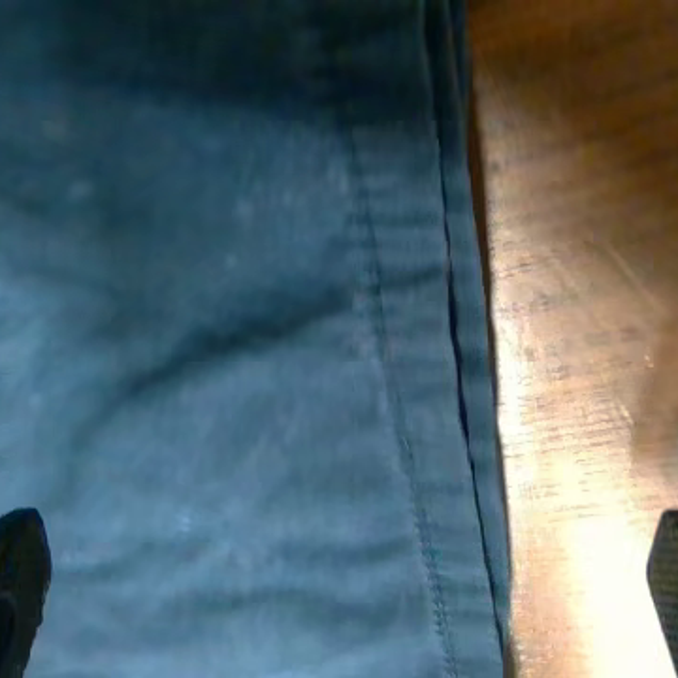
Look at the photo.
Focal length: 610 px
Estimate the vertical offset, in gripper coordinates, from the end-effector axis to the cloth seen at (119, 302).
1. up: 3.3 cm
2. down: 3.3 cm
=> 1
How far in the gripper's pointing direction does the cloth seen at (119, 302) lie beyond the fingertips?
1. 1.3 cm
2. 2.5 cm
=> 2
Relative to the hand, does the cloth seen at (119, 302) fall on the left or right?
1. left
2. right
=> 1
